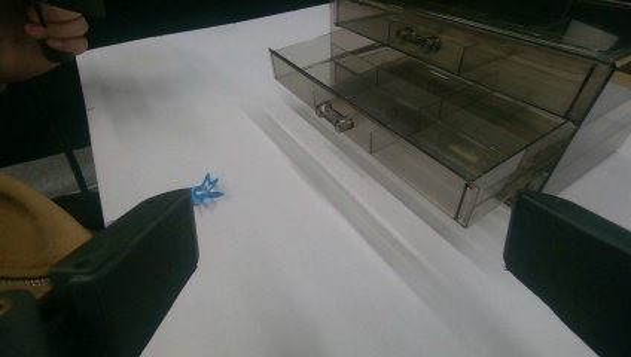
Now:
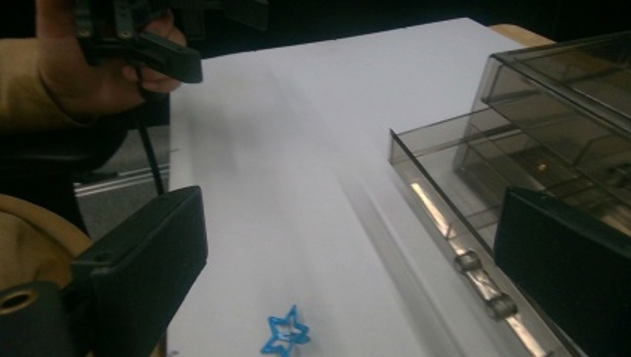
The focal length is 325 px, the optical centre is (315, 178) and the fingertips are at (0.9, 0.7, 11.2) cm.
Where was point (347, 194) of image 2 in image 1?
[248, 114]
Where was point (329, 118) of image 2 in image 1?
[232, 72]
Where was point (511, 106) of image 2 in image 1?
[361, 26]
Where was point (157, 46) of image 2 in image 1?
out of view
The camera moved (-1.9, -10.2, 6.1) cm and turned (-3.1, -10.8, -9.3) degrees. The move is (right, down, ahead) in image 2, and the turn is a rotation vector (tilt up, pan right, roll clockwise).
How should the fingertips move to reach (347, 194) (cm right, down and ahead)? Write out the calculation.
In image 1: (248, 114)
Lens distortion: small
Corrected for the turn = (248, 114) rotated by (3.1, 10.8, 9.3) degrees = (322, 92)
Shift in y = 92 - 194 = -102 px
Pixels from centre = 92 - 178 = -86 px
Depth = (focal length * move down - pixels from centre * move ahead) / shift = (325 * (-10.2) - (-86) * 6.1) / (-102) = (-3315 - (-524.6)) / (-102) = -2790.4 / (-102) = 27.4 cm
Right of the camera = (x - centre x) * depth / focal length = (347 - 315) * 27.4 / 325 = 2.7 cm
Down from the camera = (y - centre y) * depth / focal length = (194 - 178) * 27.4 / 325 = 1.3 cm
Offset = (right, down, depth) - fingertips = (2.7, 1.3, 27.4) - (0.9, 0.7, 11.2) = (1.8, 0.6, 16.2) cm
Would the fingertips close on that exact spot? no
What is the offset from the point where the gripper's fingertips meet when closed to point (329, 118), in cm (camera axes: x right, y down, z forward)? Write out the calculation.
In image 1: (232, 72)
Lens distortion: small
Corrected for the turn = (232, 72) rotated by (3.1, 10.8, 9.3) degrees = (313, 48)
Shift in y = 48 - 118 = -70 px
Pixels from centre = 48 - 178 = -130 px
Depth = (focal length * move down - pixels from centre * move ahead) / shift = (325 * (-10.2) - (-130) * 6.1) / (-70) = (-3315 - (-793)) / (-70) = -2522 / (-70) = 36.0 cm
Right of the camera = (x - centre x) * depth / focal length = (329 - 315) * 36.0 / 325 = 1.6 cm
Down from the camera = (y - centre y) * depth / focal length = (118 - 178) * 36.0 / 325 = -6.6 cm
Offset = (right, down, depth) - fingertips = (1.6, -6.6, 36.0) - (0.9, 0.7, 11.2) = (0.7, -7.3, 24.8) cm
Would the fingertips close on that exact spot? no
